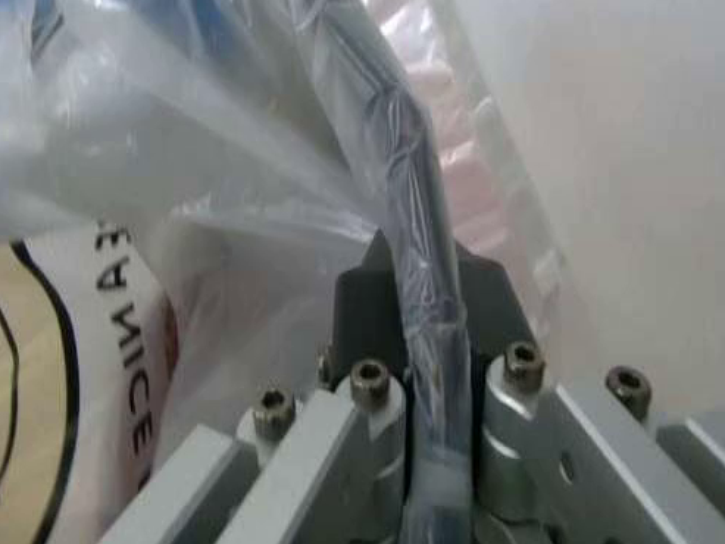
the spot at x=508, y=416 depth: 0.093 m
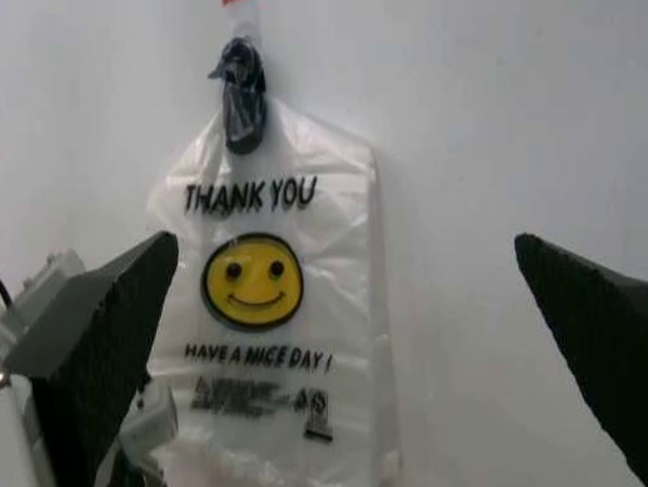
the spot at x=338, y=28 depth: 0.469 m
